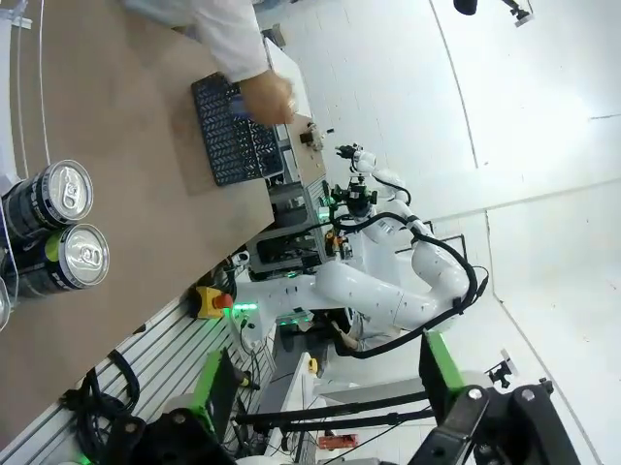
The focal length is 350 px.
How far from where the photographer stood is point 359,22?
3751 millimetres

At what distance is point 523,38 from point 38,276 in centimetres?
486.8

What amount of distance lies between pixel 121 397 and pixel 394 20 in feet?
14.724

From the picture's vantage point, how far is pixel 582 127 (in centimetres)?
336.6

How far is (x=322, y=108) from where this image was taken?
163.42 inches

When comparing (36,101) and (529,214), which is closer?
(36,101)

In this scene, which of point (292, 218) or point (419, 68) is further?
point (419, 68)

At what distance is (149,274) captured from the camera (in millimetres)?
547

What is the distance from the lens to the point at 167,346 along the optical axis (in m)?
0.738

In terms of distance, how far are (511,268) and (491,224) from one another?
68.4 cm

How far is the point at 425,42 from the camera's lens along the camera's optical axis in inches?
143.26

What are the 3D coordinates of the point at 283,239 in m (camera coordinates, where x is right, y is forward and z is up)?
(-0.239, 3.057, -0.015)

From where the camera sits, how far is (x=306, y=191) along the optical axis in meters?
2.631

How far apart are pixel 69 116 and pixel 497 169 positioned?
14.282ft

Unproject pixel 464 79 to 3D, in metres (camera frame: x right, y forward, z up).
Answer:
(1.827, 3.652, 1.891)

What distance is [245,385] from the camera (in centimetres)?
99.2

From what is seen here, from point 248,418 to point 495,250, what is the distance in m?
4.211

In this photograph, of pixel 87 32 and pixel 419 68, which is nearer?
pixel 87 32

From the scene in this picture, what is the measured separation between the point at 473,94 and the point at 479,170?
3.035 feet

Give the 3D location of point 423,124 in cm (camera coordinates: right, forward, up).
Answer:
(133.8, 392.1, 135.7)

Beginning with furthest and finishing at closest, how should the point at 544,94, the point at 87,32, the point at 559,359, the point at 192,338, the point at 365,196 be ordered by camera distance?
the point at 544,94, the point at 559,359, the point at 365,196, the point at 192,338, the point at 87,32

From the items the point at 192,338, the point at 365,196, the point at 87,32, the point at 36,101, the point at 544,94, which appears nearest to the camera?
the point at 36,101

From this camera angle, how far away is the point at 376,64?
12.646 ft
